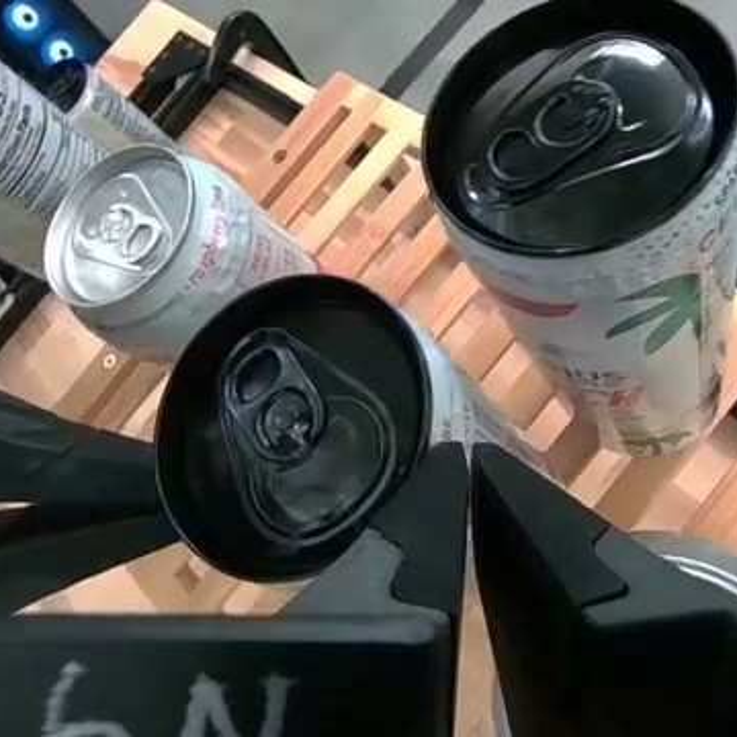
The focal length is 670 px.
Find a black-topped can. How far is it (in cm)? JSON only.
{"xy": [588, 136], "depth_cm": 11.2}
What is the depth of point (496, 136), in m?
0.121
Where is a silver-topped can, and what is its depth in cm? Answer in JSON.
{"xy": [164, 242], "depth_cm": 18.7}
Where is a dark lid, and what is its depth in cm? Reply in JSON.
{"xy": [297, 402], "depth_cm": 11.9}
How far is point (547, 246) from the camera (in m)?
0.109
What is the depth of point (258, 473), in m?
0.117
